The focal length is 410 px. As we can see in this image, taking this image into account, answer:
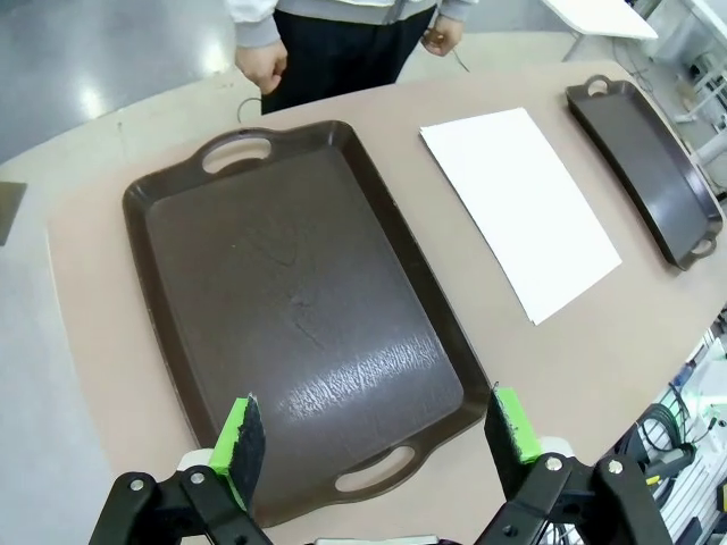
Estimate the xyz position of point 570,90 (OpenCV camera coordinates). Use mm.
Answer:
(376, -336, 621)

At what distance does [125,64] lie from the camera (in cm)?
151.8

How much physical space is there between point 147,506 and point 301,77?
79.4 cm

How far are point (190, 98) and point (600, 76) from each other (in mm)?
1520

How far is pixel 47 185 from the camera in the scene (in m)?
1.258

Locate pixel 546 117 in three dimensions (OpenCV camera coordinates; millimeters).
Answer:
(315, -270, 614)

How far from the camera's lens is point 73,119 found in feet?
4.504

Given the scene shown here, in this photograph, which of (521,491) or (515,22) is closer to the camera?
(521,491)

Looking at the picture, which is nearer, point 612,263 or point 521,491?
point 521,491

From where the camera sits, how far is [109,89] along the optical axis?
4.776 feet

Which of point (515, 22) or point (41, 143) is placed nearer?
point (41, 143)

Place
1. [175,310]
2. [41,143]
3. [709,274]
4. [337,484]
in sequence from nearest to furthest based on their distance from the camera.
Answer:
[337,484], [175,310], [709,274], [41,143]

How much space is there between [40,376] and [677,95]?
4.441 metres

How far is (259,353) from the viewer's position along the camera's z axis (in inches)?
15.58

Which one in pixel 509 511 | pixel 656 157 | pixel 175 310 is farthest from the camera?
pixel 656 157

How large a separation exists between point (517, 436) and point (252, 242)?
0.376 metres

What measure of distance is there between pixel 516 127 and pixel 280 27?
0.447m

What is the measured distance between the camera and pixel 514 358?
0.453 metres

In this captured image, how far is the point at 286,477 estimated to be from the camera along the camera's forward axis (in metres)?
0.359

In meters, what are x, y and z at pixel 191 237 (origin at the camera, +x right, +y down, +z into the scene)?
(-0.186, -0.043, 0.422)

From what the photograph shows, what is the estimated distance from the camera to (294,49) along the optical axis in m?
0.671

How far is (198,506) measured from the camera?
80 millimetres

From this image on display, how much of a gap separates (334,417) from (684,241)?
2.252ft
